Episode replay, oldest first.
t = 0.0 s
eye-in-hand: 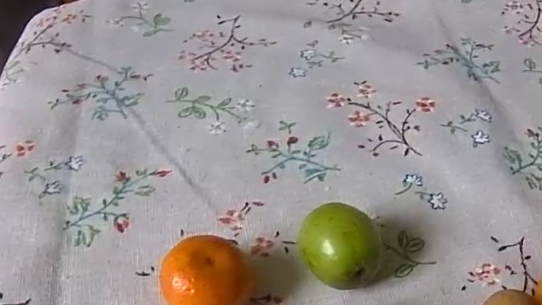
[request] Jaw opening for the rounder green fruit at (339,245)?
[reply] 2.9 cm wide.
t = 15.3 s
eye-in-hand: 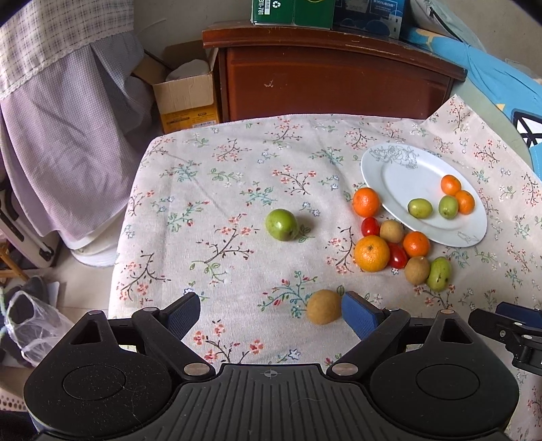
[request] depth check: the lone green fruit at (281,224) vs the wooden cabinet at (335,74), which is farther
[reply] It would be the wooden cabinet.
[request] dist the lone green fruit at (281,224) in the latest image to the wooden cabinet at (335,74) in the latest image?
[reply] 29.2 cm or so.
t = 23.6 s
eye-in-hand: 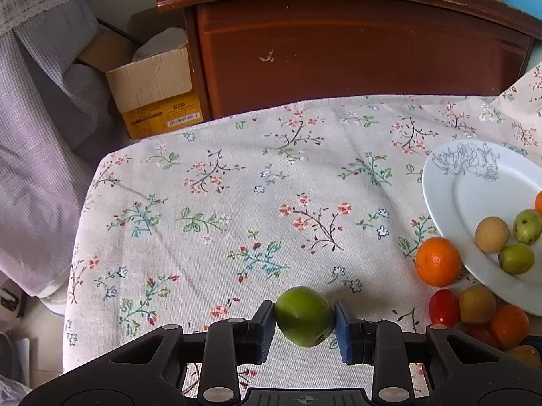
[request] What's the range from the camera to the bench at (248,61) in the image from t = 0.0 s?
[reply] Looks like 32.2 cm.
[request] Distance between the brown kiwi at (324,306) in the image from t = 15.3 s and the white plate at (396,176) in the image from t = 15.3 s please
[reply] Looks like 23.8 cm.
